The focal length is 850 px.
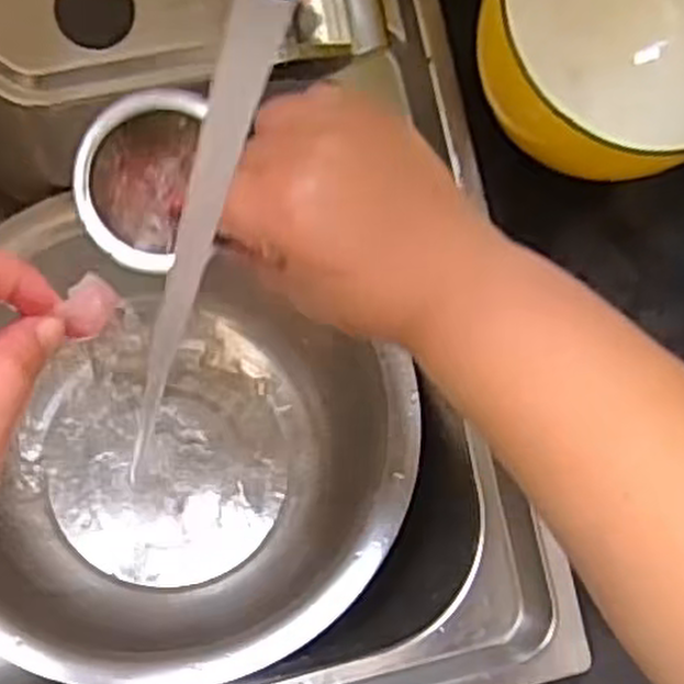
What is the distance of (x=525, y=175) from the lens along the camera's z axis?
0.494 m

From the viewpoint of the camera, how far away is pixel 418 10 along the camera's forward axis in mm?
492

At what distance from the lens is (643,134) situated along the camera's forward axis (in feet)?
1.589

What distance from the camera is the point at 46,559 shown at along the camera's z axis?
520 mm

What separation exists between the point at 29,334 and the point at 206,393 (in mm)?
330

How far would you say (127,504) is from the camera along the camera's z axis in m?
0.561

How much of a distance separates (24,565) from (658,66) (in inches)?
17.32

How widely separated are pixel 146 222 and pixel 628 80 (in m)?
0.251

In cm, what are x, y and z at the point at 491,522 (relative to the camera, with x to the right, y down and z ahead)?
(7.8, 9.8, 45.9)

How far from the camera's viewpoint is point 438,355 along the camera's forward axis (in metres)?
0.323

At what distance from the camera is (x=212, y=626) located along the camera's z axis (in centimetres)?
50.8

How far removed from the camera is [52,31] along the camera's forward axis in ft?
1.500

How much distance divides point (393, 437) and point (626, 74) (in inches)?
8.31

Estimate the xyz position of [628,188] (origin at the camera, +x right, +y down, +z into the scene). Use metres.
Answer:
(0.147, -0.074, 0.506)

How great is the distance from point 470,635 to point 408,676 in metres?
0.043

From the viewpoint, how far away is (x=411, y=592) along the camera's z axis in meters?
0.480

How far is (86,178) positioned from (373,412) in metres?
0.223

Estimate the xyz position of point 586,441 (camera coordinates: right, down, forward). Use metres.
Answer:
(0.080, 0.036, 0.298)
